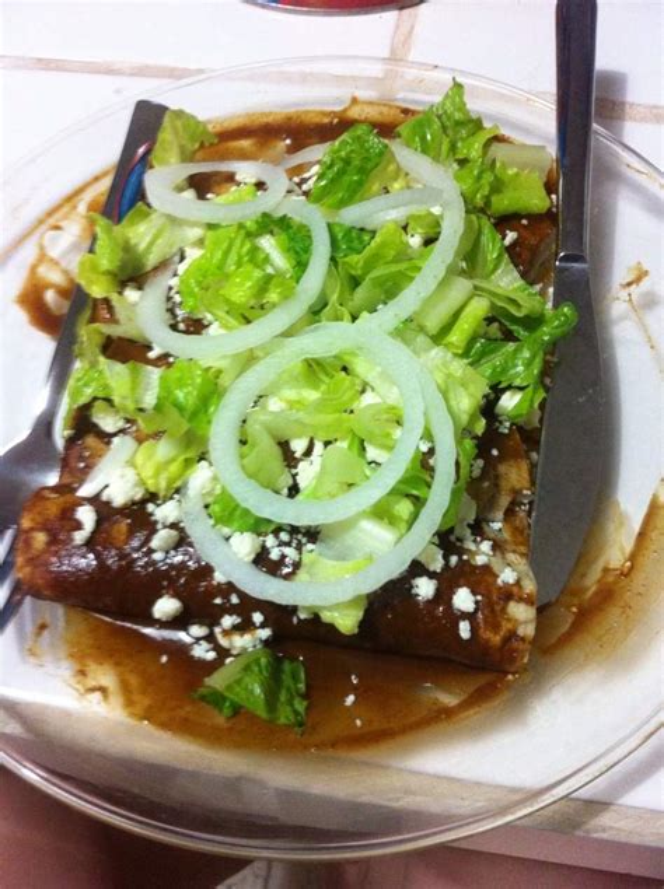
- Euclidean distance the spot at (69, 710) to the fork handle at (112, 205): 7 inches.
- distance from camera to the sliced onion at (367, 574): 13 inches.
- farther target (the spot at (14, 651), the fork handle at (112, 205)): The fork handle at (112, 205).
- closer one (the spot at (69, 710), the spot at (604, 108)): The spot at (69, 710).
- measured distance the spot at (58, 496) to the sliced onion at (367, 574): 4 inches.
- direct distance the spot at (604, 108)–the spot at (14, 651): 11 inches.
